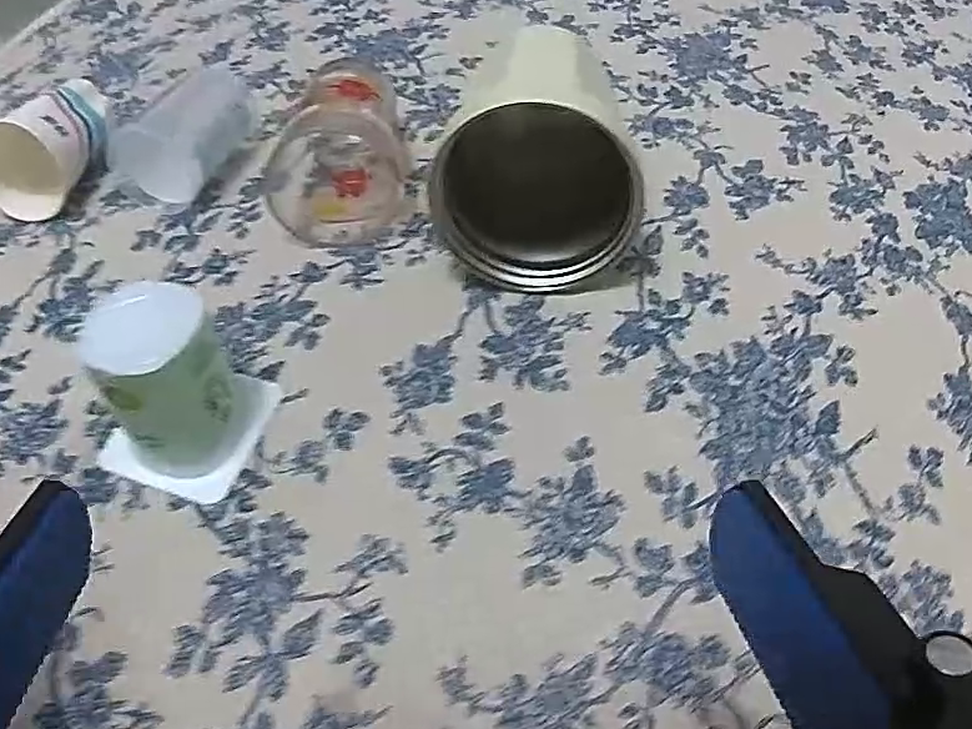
What's the overall length of the green cup located at (151, 351)?
1: 7.4 cm
2: 2.3 cm
3: 4.1 cm
4: 1.3 cm
Answer: 1
Of the white paper cup located at (33, 154) and the green cup located at (151, 351), which sits deeper in the scene?
1: the white paper cup
2: the green cup
Answer: 1
